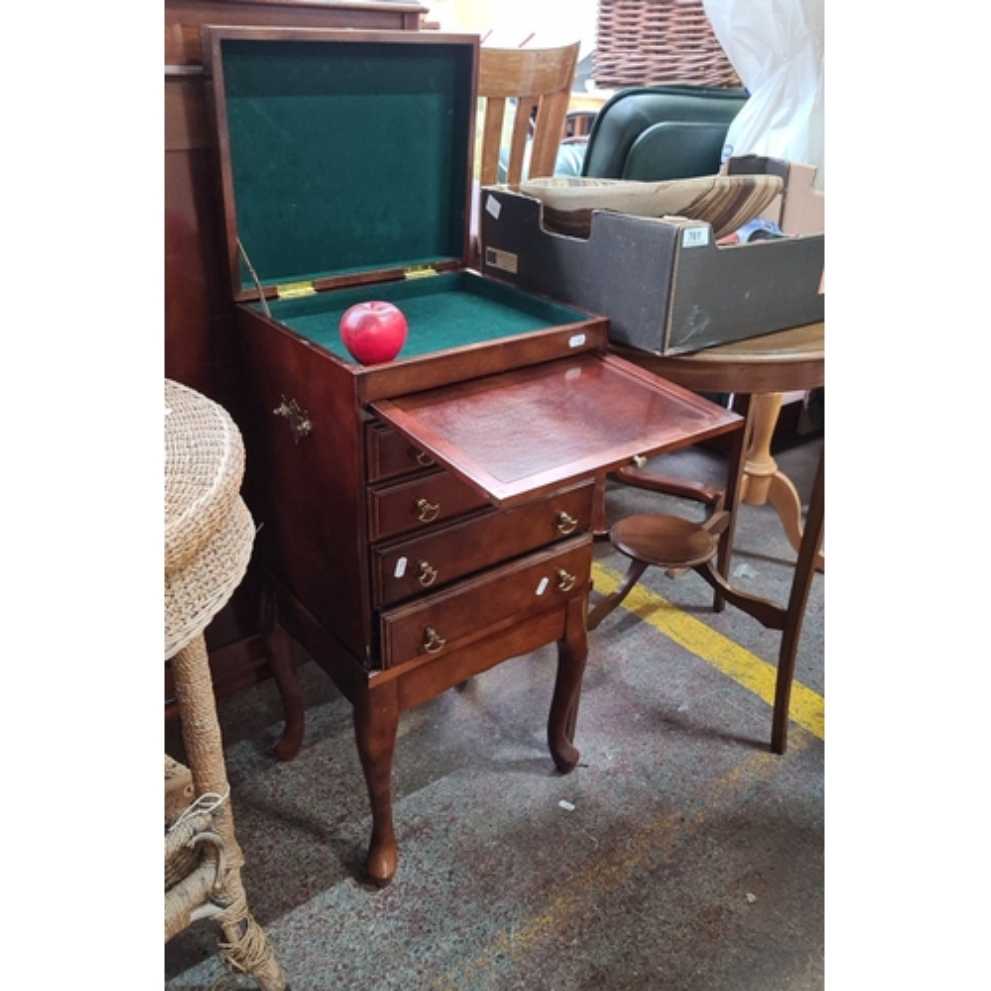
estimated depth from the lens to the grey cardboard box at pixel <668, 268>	6 ft
